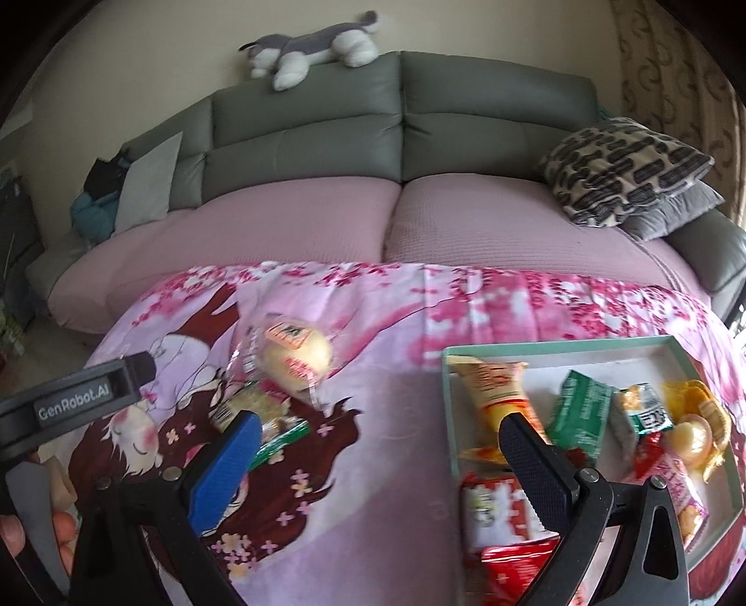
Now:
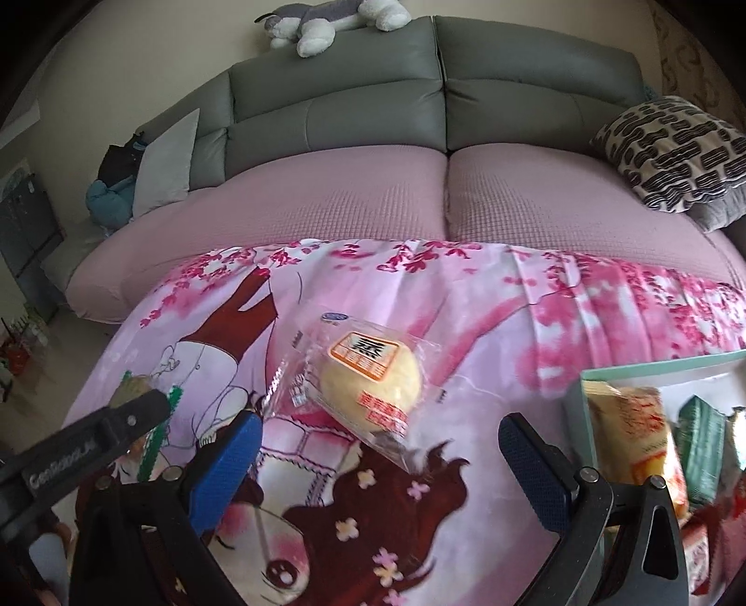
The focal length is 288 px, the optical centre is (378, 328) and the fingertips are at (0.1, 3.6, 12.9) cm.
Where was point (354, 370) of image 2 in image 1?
[281, 343]
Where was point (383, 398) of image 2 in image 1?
[299, 360]
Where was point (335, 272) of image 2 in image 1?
[283, 287]
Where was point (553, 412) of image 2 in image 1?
[432, 381]
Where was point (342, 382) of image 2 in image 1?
[274, 353]
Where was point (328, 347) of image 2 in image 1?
[266, 331]
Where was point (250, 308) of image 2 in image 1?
[220, 312]
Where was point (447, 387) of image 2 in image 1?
[353, 363]
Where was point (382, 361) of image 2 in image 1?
[300, 338]
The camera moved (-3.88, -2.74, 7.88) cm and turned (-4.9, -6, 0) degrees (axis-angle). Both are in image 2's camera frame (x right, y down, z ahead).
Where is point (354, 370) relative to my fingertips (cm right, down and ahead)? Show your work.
Same point in image 1: (281, 343)
Lens distortion: small
Without the rotation = (281, 343) rotated by (4.9, 6, 0) degrees = (314, 318)
Disparity in y = 318 - 370 = -52 px
Pixels from centre = 318 - 328 = -10 px
Depth = (focal length · move down - pixels from centre · move ahead) / disparity = (288 · (-2.74) - (-10) · 7.88) / (-52) = (-789.12 - (-78.8)) / (-52) = -710.32 / (-52) = 13.7 cm
Right of the camera = (x - centre x) · depth / focal length = (354 - 378) · 13.7 / 288 = -1.1 cm
Down from the camera = (y - centre y) · depth / focal length = (370 - 328) · 13.7 / 288 = 2.0 cm
From the fingertips = (right, down, depth) - fingertips = (-1.1, 2.0, 13.7) - (0.1, 3.6, 12.9) = (-1.2, -1.6, 0.8) cm
Would closing now pinch that exact spot? maybe
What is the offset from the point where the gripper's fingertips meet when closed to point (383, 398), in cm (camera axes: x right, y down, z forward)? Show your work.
Same point in image 1: (299, 360)
Lens distortion: small
Without the rotation = (299, 360) rotated by (4.9, 6, 0) degrees = (331, 335)
Disparity in y = 335 - 398 = -63 px
Pixels from centre = 335 - 328 = 7 px
Depth = (focal length · move down - pixels from centre · move ahead) / disparity = (288 · (-2.74) - 7 · 7.88) / (-63) = (-789.12 - 55.16) / (-63) = -844.28 / (-63) = 13.4 cm
Right of the camera = (x - centre x) · depth / focal length = (383 - 378) · 13.4 / 288 = 0.2 cm
Down from the camera = (y - centre y) · depth / focal length = (398 - 328) · 13.4 / 288 = 3.3 cm
From the fingertips = (right, down, depth) - fingertips = (0.2, 3.3, 13.4) - (0.1, 3.6, 12.9) = (0.1, -0.3, 0.5) cm
Would closing now pinch that exact spot? maybe
